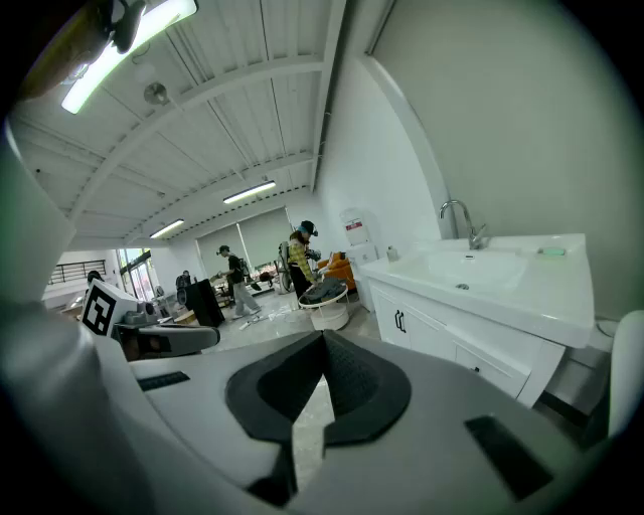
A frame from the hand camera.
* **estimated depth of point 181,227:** 3.543 m
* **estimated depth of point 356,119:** 1.224 m
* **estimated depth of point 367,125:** 1.118 m
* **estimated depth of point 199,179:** 2.251 m
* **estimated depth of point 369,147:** 1.253 m
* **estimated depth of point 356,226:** 1.832 m
